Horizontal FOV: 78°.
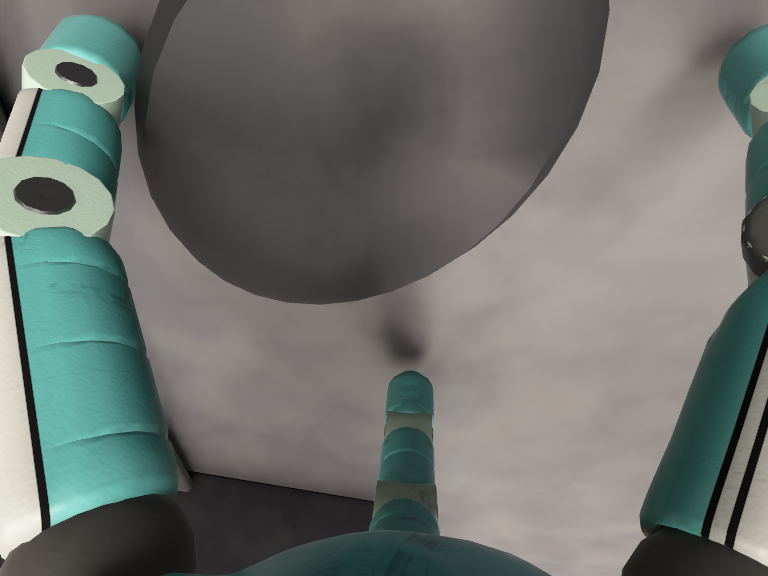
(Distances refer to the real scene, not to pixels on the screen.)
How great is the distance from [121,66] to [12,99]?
5.8cm

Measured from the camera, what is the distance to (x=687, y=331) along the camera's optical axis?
6.95 inches

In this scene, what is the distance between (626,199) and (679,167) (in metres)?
0.01

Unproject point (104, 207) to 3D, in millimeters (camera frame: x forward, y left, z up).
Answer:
(72, 42, 12)

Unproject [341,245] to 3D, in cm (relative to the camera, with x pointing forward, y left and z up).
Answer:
(11.8, 1.1, 1.1)

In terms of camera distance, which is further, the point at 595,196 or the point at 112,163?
the point at 595,196

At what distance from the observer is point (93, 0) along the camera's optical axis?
4.39 inches

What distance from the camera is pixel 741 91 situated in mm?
92

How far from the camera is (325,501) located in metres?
0.29

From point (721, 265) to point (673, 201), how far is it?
3.4cm

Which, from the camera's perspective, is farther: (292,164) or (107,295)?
(292,164)

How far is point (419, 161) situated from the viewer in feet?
0.33

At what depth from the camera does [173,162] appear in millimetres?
108

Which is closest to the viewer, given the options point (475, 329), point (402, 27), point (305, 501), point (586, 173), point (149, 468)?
point (149, 468)

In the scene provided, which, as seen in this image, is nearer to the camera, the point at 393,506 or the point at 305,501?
the point at 393,506

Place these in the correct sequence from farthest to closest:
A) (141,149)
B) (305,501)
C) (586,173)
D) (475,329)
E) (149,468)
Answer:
(305,501) → (475,329) → (586,173) → (141,149) → (149,468)

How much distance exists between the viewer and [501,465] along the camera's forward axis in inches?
10.18

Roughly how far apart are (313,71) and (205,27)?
0.070ft

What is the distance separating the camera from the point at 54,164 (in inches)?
2.85

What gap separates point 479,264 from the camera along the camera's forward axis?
0.16m

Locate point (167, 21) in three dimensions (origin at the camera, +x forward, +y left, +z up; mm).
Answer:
(90, 41, 51)

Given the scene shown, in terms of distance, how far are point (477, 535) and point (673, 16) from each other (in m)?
0.33

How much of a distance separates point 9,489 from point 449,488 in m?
0.27
